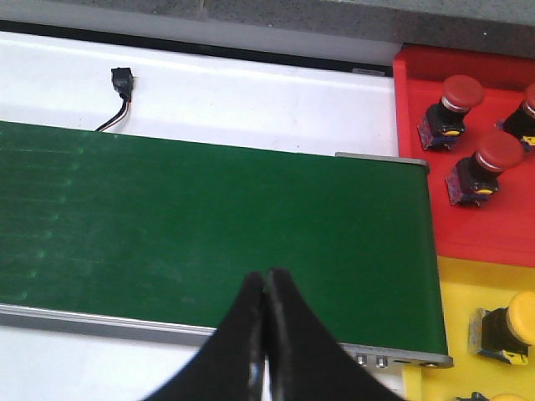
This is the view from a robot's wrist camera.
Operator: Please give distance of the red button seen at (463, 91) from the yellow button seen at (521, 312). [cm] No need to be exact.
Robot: 19
